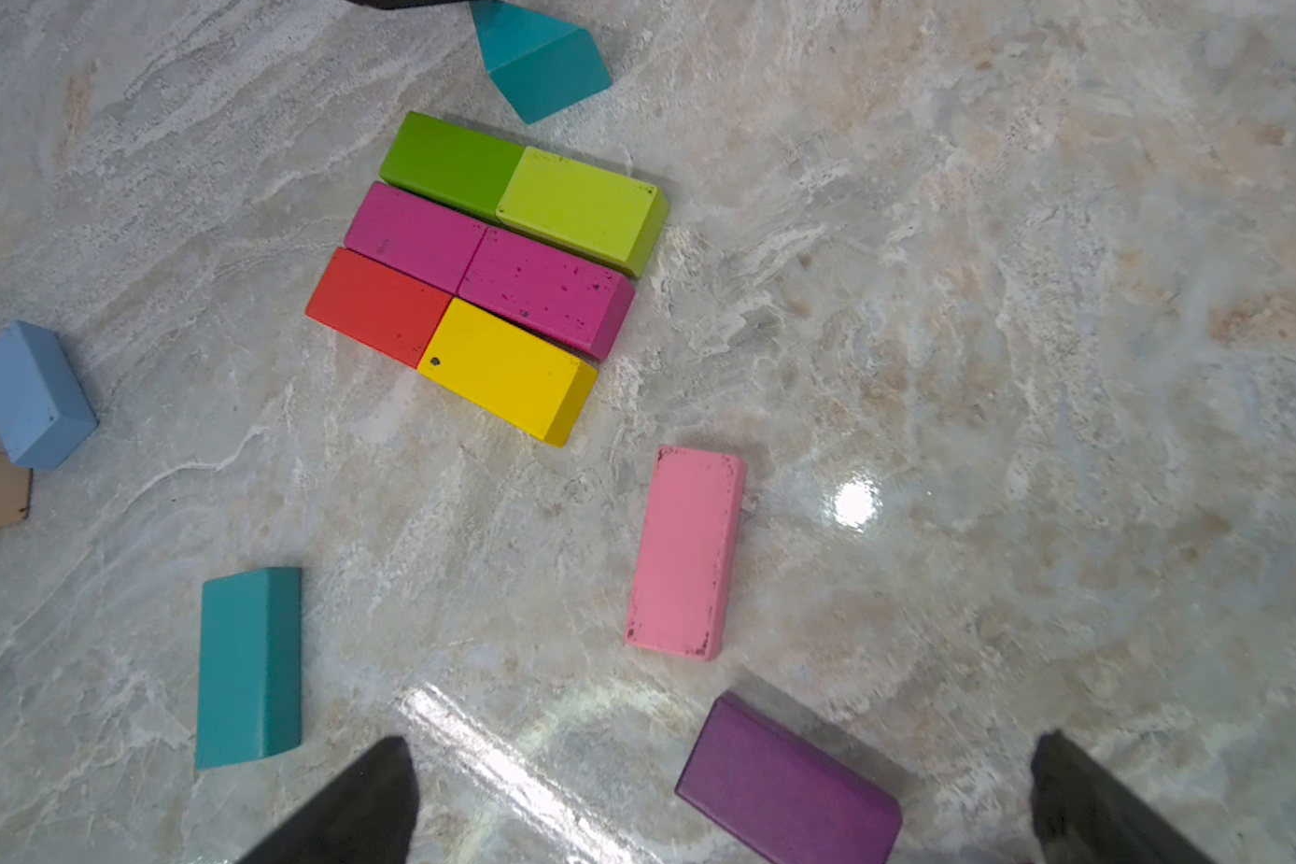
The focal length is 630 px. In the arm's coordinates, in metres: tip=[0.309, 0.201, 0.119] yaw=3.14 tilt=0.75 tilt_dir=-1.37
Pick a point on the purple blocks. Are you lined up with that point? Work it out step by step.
Purple blocks: pixel (786, 801)
Going straight down, the gripper lands at: (799, 680)
Error right in the picture ~ -0.003 m
Error up in the picture ~ -0.028 m
Picture right, in the arm's axes = (cos(yaw), sin(yaw)) = (cos(3.14), sin(3.14)) = (-1.000, 0.002)
Picture up, in the arm's axes = (-sin(yaw), cos(yaw)) = (-0.002, -1.000)
Move = error right * picture right + error up * picture up = -0.003 * (-1.000, 0.002) + (-0.028) * (-0.002, -1.000) = (0.003, 0.028) m
Target = tip + move = (0.309, 0.201) + (0.003, 0.028) = (0.312, 0.229) m
Length of the move = sqrt(0.003**2 + 0.028**2) = 0.028 m
Lined up (within 0.02 m)? 0.028 >= 0.02, so no
